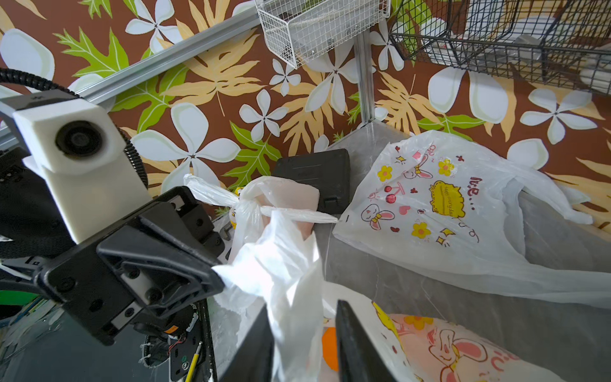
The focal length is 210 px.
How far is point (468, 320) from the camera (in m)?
0.349
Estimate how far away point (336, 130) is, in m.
0.812
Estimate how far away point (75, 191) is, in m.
0.125
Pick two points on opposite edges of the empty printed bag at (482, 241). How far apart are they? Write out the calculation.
Real size ≈ 27.2 cm
Edges: (464, 288), (514, 162)
Apparent size = √((514 − 464)² + (288 − 162)²) = 136 px
